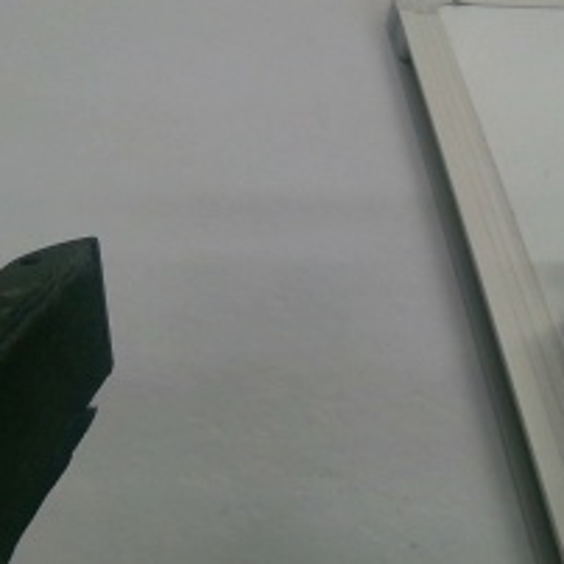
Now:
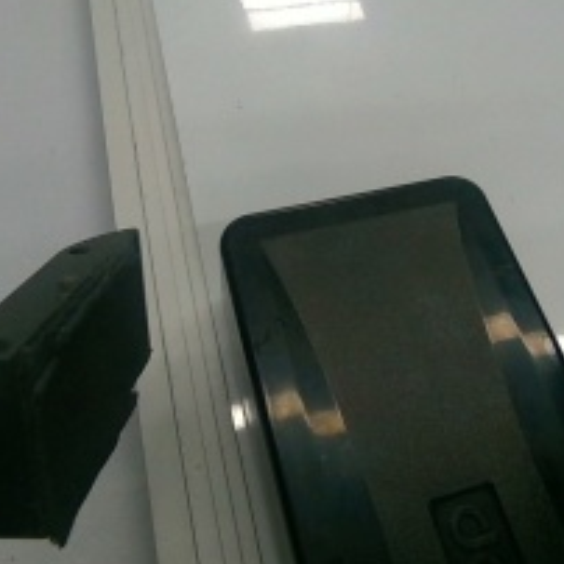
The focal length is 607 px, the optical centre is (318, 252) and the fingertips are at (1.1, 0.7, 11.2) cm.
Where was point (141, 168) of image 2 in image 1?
[484, 214]
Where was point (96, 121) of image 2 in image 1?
[425, 171]
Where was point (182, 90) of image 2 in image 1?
[501, 156]
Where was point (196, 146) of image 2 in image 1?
[521, 201]
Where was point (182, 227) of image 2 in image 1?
[523, 263]
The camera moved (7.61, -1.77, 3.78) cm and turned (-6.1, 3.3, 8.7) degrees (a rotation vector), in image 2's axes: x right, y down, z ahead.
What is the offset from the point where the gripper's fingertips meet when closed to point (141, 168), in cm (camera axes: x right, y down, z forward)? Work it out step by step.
In image 1: (484, 214)
Lens distortion: small
Without the rotation = (484, 214) rotated by (6.1, -3.3, -8.7) degrees = (437, 127)
Parallax in x = 437 - 141 = 296 px
Pixels from centre = 437 - 318 = 119 px
Depth = (focal length · move right - pixels from centre · move ahead) / parallax = (607 · 7.61 - 119 · 3.78) / 296 = (4619.27 - 449.82) / 296 = 4169.45 / 296 = 14.1 cm
Right of the camera = (x - centre x) · depth / focal length = (141 - 318) · 14.1 / 607 = -4.1 cm
Down from the camera = (y - centre y) · depth / focal length = (168 - 252) · 14.1 / 607 = -2.0 cm
Offset = (right, down, depth) - fingertips = (-4.1, -2.0, 14.1) - (1.1, 0.7, 11.2) = (-5.2, -2.7, 2.9) cm
Would closing now pinch that exact spot? no
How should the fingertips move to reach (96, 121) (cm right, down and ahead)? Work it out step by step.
In image 1: (425, 171)
Lens distortion: small
Without the rotation = (425, 171) rotated by (6.1, -3.3, -8.7) degrees = (373, 92)
Parallax in x = 373 - 96 = 277 px
Pixels from centre = 373 - 318 = 55 px
Depth = (focal length · move right - pixels from centre · move ahead) / parallax = (607 · 7.61 - 55 · 3.78) / 277 = (4619.27 - 207.9) / 277 = 4411.37 / 277 = 15.9 cm
Right of the camera = (x - centre x) · depth / focal length = (96 - 318) · 15.9 / 607 = -5.8 cm
Down from the camera = (y - centre y) · depth / focal length = (121 - 252) · 15.9 / 607 = -3.4 cm
Offset = (right, down, depth) - fingertips = (-5.8, -3.4, 15.9) - (1.1, 0.7, 11.2) = (-6.9, -4.1, 4.7) cm
Would closing now pinch that exact spot? no
